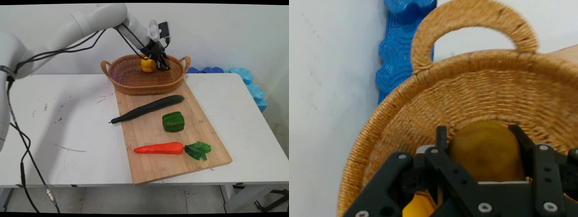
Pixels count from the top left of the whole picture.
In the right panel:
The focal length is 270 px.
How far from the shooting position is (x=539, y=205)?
0.310 ft

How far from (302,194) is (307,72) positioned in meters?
0.15

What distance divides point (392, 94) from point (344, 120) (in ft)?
0.61

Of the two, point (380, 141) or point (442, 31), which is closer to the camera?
point (442, 31)

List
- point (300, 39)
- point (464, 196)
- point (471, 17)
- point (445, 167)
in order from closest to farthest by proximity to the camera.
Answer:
point (464, 196) < point (445, 167) < point (471, 17) < point (300, 39)

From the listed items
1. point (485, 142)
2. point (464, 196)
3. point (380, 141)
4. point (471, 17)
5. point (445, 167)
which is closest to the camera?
point (464, 196)

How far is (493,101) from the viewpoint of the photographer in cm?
28.2

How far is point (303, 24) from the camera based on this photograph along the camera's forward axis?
0.36 m

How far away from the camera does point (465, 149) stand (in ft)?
0.53

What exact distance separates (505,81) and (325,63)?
0.26m

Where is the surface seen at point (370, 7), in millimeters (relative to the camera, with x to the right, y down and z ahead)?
(-108, -174, 474)

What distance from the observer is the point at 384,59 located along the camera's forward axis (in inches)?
18.09

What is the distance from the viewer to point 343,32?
0.42 metres

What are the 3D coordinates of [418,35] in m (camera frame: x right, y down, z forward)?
(-0.013, -0.060, 0.226)

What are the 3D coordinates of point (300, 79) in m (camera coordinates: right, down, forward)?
(-0.168, -0.036, 0.349)

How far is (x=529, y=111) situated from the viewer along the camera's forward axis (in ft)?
0.88

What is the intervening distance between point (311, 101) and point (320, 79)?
0.03 m

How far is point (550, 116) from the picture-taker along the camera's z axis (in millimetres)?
257

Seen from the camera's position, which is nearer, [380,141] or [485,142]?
[485,142]

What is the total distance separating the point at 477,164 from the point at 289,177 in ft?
0.89

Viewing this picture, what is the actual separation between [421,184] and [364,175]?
0.14 meters

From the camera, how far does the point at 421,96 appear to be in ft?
0.90

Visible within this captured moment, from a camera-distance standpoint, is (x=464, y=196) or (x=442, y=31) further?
(x=442, y=31)
